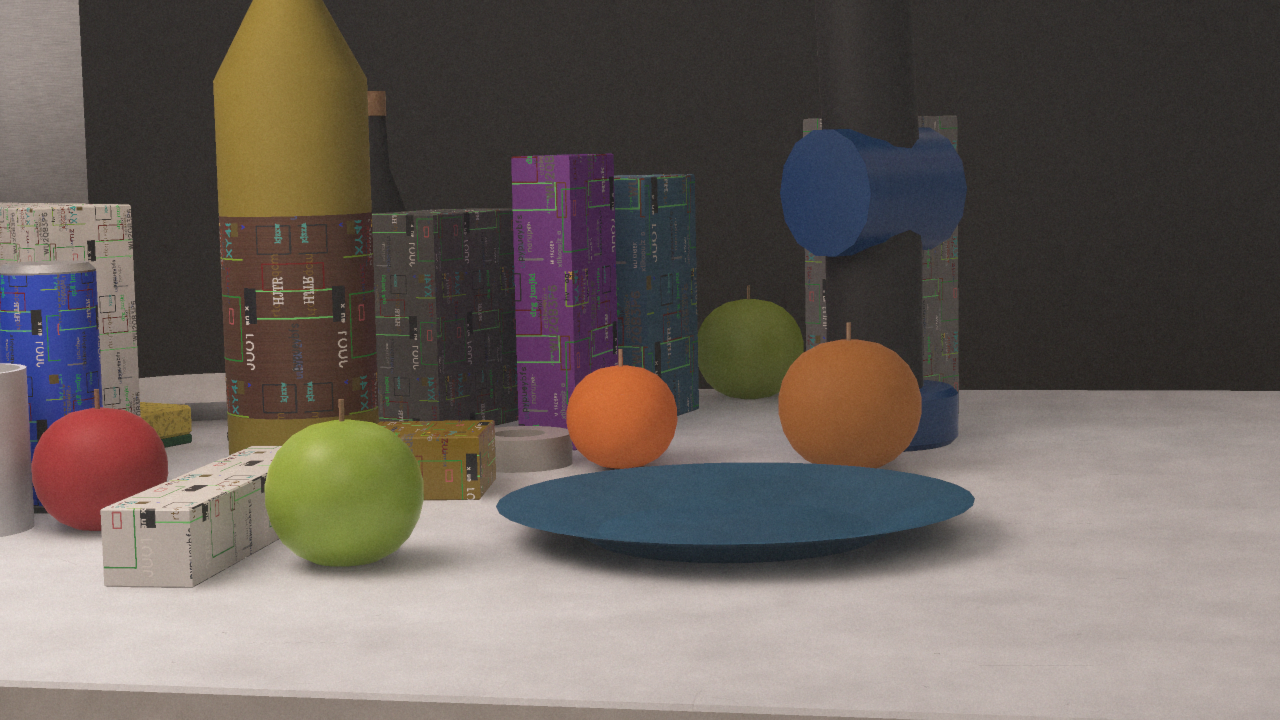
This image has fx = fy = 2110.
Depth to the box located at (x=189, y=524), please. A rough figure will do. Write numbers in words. Nine hundred thirty-five millimetres.
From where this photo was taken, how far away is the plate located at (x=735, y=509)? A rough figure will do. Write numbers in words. One thousand eighty-four millimetres.
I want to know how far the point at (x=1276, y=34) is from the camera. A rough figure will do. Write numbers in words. One thousand six hundred sixty millimetres.
